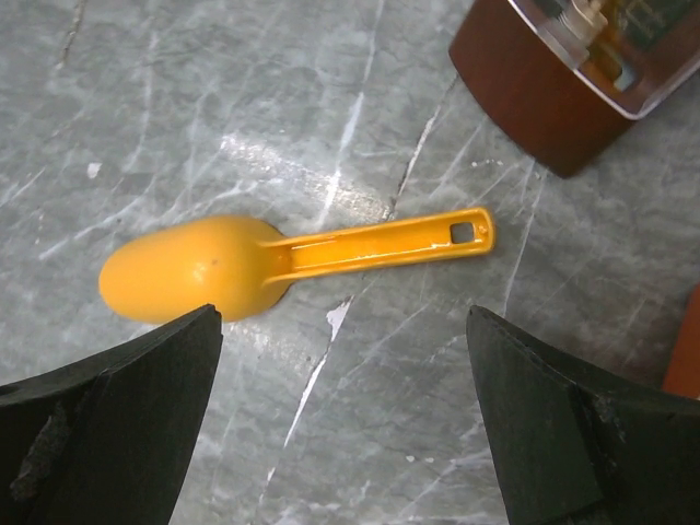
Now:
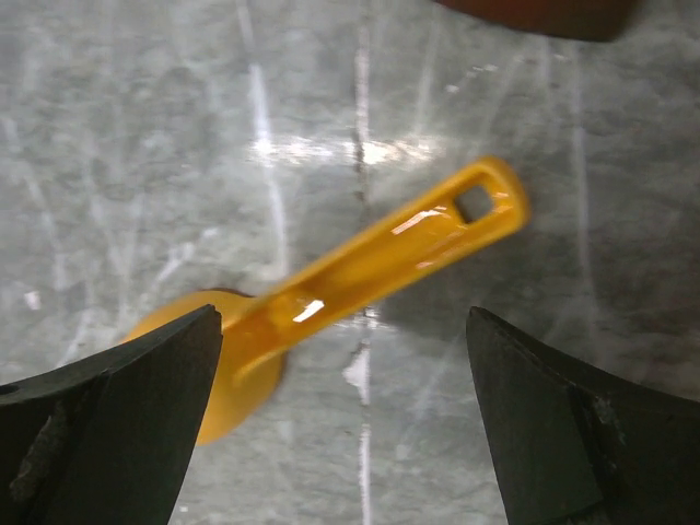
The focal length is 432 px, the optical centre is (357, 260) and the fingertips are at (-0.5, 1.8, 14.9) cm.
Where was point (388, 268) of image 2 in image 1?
[392, 251]
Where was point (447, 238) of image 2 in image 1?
[438, 246]
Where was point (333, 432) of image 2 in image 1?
[297, 354]
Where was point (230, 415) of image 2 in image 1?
[234, 311]
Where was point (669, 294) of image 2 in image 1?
[544, 330]
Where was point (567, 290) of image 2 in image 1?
[492, 307]
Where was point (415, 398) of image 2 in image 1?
[368, 347]
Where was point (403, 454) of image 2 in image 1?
[342, 385]
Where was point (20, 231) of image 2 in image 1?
[116, 115]
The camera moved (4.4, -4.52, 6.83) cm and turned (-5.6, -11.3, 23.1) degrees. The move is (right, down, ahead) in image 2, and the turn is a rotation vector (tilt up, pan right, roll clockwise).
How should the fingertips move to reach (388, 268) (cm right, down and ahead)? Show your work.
Same point in image 1: (392, 251)
Lens distortion: small
Corrected for the turn = (392, 251) rotated by (5.6, 11.3, -23.1) degrees = (463, 177)
Disparity in y = 177 - 268 = -91 px
Pixels from centre = 177 - 260 = -83 px
Depth = (focal length * move down - pixels from centre * move ahead) / disparity = (432 * (-4.52) - (-83) * 6.83) / (-91) = (-1952.64 - (-566.89)) / (-91) = -1385.75 / (-91) = 15.2 cm
Right of the camera = (x - centre x) * depth / focal length = (388 - 357) * 15.2 / 432 = 1.1 cm
Down from the camera = (y - centre y) * depth / focal length = (268 - 260) * 15.2 / 432 = 0.3 cm
Offset = (right, down, depth) - fingertips = (1.1, 0.3, 15.2) - (-0.5, 1.8, 14.9) = (1.6, -1.5, 0.3) cm
Between the fingers? maybe
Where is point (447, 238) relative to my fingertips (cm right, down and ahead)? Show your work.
Same point in image 1: (438, 246)
Lens distortion: small
Corrected for the turn = (438, 246) rotated by (5.6, 11.3, -23.1) degrees = (508, 152)
Disparity in y = 152 - 238 = -86 px
Pixels from centre = 152 - 260 = -108 px
Depth = (focal length * move down - pixels from centre * move ahead) / disparity = (432 * (-4.52) - (-108) * 6.83) / (-86) = (-1952.64 - (-737.64)) / (-86) = -1215 / (-86) = 14.1 cm
Right of the camera = (x - centre x) * depth / focal length = (447 - 357) * 14.1 / 432 = 2.9 cm
Down from the camera = (y - centre y) * depth / focal length = (238 - 260) * 14.1 / 432 = -0.7 cm
Offset = (right, down, depth) - fingertips = (2.9, -0.7, 14.1) - (-0.5, 1.8, 14.9) = (3.4, -2.5, -0.8) cm
Between the fingers? no
